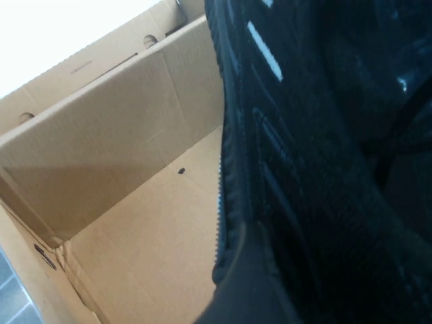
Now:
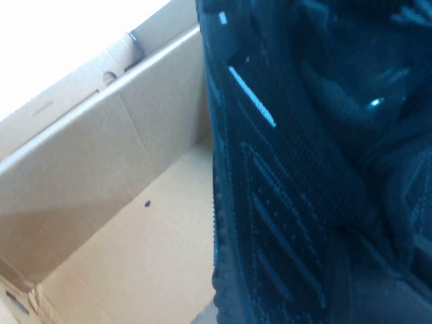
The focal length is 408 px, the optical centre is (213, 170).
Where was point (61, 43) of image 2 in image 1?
[103, 1]
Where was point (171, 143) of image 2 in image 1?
[209, 111]
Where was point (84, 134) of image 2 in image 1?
[123, 92]
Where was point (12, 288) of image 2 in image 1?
[40, 243]
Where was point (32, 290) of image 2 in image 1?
[60, 247]
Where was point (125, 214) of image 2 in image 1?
[158, 180]
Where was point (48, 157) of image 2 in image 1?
[85, 112]
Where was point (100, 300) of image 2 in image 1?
[128, 263]
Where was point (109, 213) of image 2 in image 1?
[141, 177]
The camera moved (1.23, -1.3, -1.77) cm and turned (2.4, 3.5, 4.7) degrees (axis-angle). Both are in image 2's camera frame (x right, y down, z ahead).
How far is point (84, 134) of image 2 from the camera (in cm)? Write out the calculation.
In image 1: (123, 92)
Lens distortion: small
Without the rotation = (123, 92) rotated by (-2.4, -3.5, -4.7) degrees = (92, 117)
Disparity in y = 117 - 134 = -17 px
Pixels from centre = 117 - 170 = -53 px
Depth = (focal length * move down - pixels from centre * move ahead) / disparity = (408 * (-1.3) - (-53) * (-1.77)) / (-17) = (-530.4 - 93.81) / (-17) = -624.21 / (-17) = 36.7 cm
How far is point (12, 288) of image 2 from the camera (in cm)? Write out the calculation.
In image 1: (40, 243)
Lens distortion: small
Without the rotation = (40, 243) rotated by (-2.4, -3.5, -4.7) degrees = (16, 279)
Disparity in y = 279 - 288 = -9 px, too small to triangulate
Depth ≈ 35.2 cm
